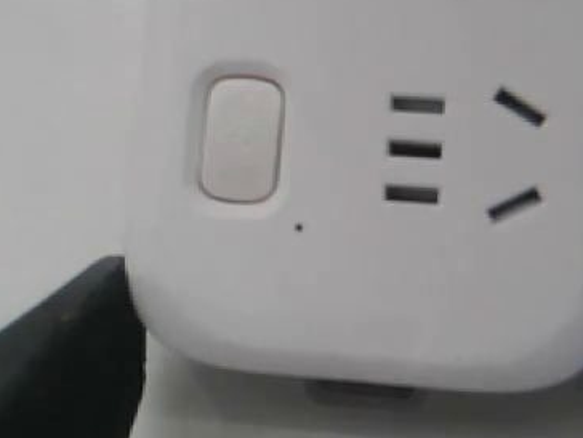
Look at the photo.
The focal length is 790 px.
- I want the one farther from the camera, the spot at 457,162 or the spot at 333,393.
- the spot at 333,393
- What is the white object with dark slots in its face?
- A power outlet
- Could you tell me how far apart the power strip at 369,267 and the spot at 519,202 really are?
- 23 millimetres
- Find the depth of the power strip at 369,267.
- 110 millimetres
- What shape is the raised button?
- It is an upright rectangle with rounded corners.
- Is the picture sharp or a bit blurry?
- A bit blurry
